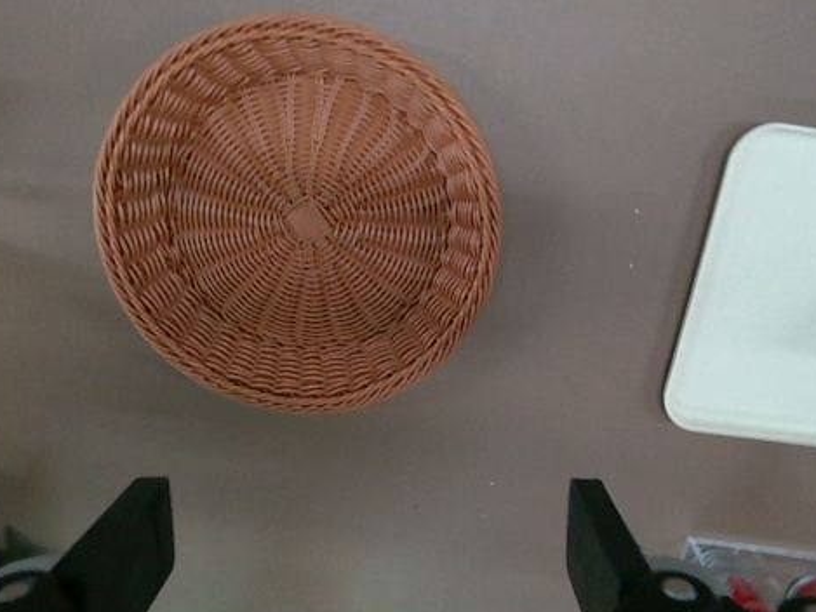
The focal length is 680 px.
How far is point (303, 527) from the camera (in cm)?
62.8
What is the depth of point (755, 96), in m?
0.512
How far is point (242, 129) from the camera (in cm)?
51.0
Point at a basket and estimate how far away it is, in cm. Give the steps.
Position in the image: (300, 212)
Edge pixels: (96, 214), (500, 214)
Apparent span = 500 - 96 = 404 px
Actual span: about 28.8 cm
Depth = focal length * actual span / apparent span = 680 * 28.8 / 404 = 48.5 cm
